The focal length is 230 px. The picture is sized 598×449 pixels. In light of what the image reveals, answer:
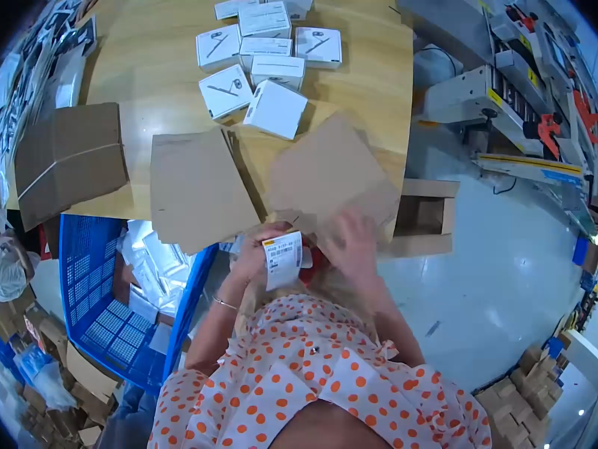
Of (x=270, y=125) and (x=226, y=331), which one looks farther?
(x=270, y=125)

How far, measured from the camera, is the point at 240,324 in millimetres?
512

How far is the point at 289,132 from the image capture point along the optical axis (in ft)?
1.439

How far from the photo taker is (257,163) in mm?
480

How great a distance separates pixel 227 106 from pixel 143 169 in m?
0.260

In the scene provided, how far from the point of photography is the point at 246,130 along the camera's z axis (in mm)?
465

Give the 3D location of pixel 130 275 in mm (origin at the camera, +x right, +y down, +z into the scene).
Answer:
(-1065, 303, 1142)

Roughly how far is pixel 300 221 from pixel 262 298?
204 millimetres

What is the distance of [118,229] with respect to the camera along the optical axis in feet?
3.513

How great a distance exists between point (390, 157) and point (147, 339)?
5.282 ft

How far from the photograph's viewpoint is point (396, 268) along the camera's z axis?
117.6 centimetres

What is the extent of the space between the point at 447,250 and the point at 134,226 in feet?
6.008

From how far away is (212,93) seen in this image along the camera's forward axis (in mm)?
400

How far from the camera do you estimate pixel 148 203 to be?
0.480m

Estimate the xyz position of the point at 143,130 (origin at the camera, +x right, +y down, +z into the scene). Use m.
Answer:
(-0.385, -0.237, 0.445)

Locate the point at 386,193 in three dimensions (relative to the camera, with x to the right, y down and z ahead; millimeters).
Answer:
(196, -72, 491)

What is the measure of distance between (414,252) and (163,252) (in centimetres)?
134.1

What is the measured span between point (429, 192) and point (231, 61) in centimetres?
108.4

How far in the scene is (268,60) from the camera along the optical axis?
0.351 meters
